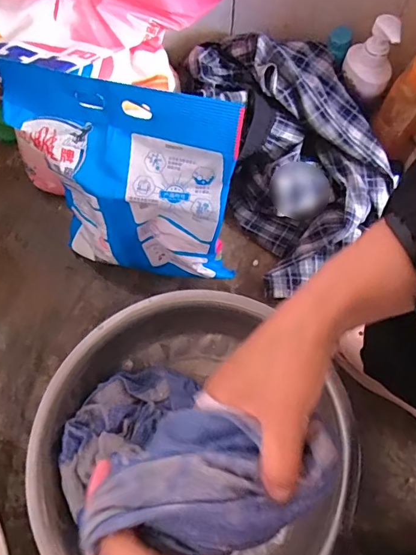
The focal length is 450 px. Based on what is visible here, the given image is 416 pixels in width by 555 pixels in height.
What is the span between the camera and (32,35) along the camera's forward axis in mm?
606

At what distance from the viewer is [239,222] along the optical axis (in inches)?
27.83

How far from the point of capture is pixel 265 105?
640mm

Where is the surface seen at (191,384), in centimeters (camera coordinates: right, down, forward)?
(-2.2, 14.2, 61.5)

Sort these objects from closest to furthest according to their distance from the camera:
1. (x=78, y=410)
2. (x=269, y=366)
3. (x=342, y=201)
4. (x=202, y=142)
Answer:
(x=269, y=366)
(x=202, y=142)
(x=78, y=410)
(x=342, y=201)

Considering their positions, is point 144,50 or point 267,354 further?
point 144,50

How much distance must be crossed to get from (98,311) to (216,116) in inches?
13.68

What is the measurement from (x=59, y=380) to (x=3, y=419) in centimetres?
14.3

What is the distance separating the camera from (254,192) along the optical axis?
0.694 meters

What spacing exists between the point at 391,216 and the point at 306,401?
0.117m

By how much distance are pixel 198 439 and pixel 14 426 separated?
1.425 ft

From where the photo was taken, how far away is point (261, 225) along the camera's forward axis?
708mm

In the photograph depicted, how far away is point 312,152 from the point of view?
715mm

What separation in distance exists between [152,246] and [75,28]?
0.303 metres

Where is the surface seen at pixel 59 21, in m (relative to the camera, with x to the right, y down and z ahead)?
(-0.195, -0.337, 0.588)

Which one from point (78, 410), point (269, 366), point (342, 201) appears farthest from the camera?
point (342, 201)

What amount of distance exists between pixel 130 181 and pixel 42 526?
0.373 metres

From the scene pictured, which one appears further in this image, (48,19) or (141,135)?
(48,19)

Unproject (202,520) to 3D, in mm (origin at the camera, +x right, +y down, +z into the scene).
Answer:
(-3, 128, 247)

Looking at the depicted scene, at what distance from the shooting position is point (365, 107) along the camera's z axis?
0.641 metres

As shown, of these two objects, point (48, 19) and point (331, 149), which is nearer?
point (48, 19)

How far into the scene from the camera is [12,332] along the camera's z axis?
0.658 m

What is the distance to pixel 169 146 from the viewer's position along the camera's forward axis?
1.582 feet
